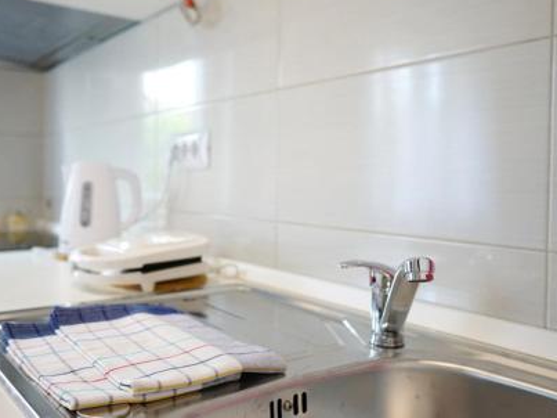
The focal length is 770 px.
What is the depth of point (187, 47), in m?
1.68
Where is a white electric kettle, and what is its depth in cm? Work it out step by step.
Location: (96, 205)
Edge pixels: (65, 252), (118, 169)
Size in the image = √((118 − 65)² + (252 − 169)²) = 98 px
Actual size ≈ 21.4 cm
Depth = focal length × actual size ÷ size in the image = 770 × 21.4 ÷ 98 = 168.1 cm
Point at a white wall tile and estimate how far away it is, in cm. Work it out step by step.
Location: (423, 150)
Edge pixels: (279, 161), (545, 139)
Size in the image = √((545 − 279)² + (161 − 139)²) = 267 px
Actual size ≈ 38.5 cm
Depth = focal length × actual size ÷ size in the image = 770 × 38.5 ÷ 267 = 111.0 cm
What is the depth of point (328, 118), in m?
1.27
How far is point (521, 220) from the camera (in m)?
1.00
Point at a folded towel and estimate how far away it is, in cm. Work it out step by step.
Location: (129, 355)
Edge pixels: (7, 352), (284, 363)
Size in the image = √((284 − 7)² + (363 − 352)²) = 277 px
Actual size ≈ 33.4 cm
Depth = focal length × actual size ÷ size in the image = 770 × 33.4 ÷ 277 = 92.8 cm
